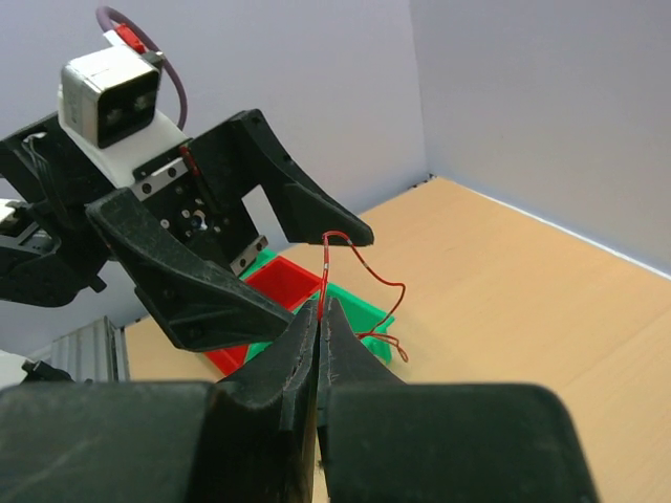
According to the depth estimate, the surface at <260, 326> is 223 mm from the camera.
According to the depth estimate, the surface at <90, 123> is 214 mm from the camera.
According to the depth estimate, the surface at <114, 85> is 204 mm from the camera.
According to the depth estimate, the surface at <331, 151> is 823 mm from the camera.
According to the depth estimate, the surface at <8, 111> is 559 mm from the camera.
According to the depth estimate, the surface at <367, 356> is 92 mm from the camera.
